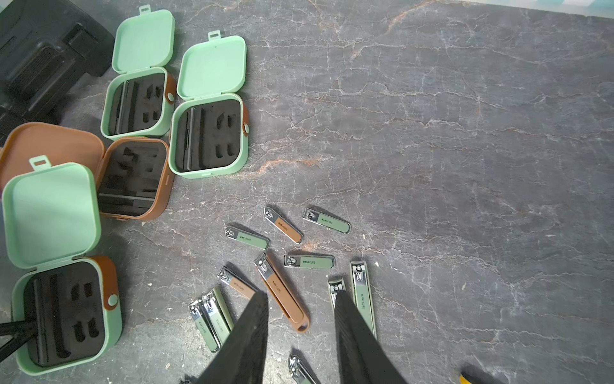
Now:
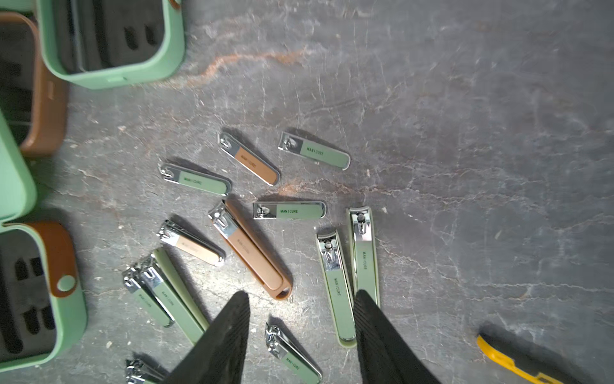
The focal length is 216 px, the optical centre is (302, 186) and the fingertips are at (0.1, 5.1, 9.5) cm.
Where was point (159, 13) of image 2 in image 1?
[236, 138]
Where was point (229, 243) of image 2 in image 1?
[267, 283]
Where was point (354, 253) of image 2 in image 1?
[355, 296]
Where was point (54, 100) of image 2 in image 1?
[167, 185]
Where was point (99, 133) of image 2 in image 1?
[188, 205]
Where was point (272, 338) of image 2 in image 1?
[294, 364]
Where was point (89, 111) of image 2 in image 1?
[184, 192]
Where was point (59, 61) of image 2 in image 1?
[175, 164]
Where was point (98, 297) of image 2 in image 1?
[167, 324]
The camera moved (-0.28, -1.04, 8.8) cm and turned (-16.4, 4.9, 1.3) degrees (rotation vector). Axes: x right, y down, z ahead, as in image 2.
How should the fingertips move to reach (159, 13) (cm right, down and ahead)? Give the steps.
Match in image 1: (236, 138)
Lens distortion: small, but non-square pixels can throw off triangulation
Depth ≈ 17.4 cm
Right of the camera ≈ -11.6 cm
Down from the camera ≈ -13.1 cm
From the fingertips = (right, down, depth) − fingertips = (-11.6, -13.1, 17.4) − (0.1, 5.1, 9.5) = (-11.7, -18.2, 7.9) cm
Between the fingers? no
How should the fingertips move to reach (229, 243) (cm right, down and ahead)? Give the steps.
Match in image 1: (267, 283)
Lens distortion: small, but non-square pixels can throw off triangulation
Depth ≈ 16.9 cm
Right of the camera ≈ -5.7 cm
Down from the camera ≈ 4.1 cm
From the fingertips = (right, down, depth) − fingertips = (-5.7, 4.1, 16.9) − (0.1, 5.1, 9.5) = (-5.8, -1.0, 7.4) cm
Between the fingers? no
